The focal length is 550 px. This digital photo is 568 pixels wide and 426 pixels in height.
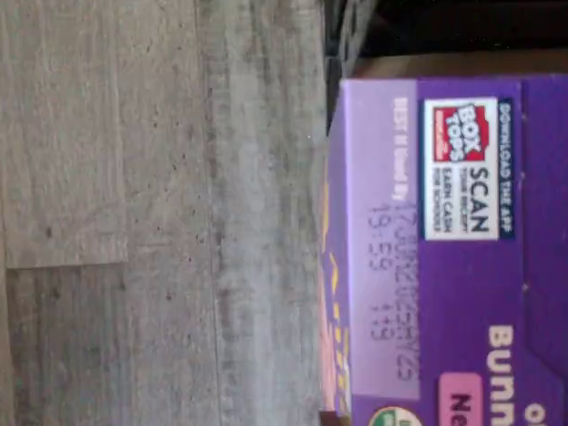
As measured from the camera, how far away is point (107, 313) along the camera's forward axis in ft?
1.248

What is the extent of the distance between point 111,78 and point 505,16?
0.255 m

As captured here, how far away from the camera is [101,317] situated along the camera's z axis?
1.248 feet

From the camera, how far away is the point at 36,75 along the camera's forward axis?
38.3 cm

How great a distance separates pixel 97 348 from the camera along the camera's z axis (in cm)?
38.0

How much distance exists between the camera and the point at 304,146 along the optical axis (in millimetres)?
380

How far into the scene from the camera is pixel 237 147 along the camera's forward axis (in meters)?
0.381

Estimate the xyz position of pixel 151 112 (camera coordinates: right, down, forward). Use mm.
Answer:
(-91, -69, 381)

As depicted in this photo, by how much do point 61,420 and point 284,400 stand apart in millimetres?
154

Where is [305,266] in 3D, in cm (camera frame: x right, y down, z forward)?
(1.5, 3.7, 38.0)

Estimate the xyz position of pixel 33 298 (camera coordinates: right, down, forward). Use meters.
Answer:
(-0.172, 0.059, 0.381)

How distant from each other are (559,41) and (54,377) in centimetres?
36.8

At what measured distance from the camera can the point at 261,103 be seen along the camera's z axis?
0.381 meters

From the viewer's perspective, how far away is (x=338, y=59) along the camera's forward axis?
1.007 feet

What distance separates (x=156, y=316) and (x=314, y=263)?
11.5 centimetres

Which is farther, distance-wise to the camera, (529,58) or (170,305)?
(170,305)

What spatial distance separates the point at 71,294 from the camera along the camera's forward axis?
38.1 cm

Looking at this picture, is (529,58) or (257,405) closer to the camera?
(529,58)

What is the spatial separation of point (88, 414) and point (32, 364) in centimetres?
5.2

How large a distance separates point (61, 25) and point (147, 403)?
265mm
